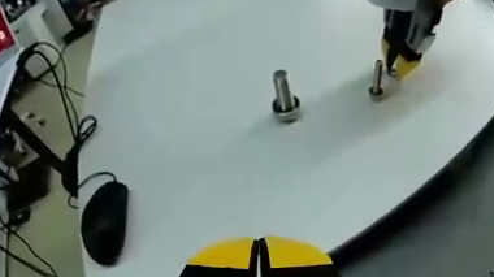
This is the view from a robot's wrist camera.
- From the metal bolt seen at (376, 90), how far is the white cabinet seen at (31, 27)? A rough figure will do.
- 360 centimeters.
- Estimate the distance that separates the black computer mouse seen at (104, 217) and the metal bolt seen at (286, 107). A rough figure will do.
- 26 centimeters.
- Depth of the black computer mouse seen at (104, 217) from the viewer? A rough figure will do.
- 27 centimeters.
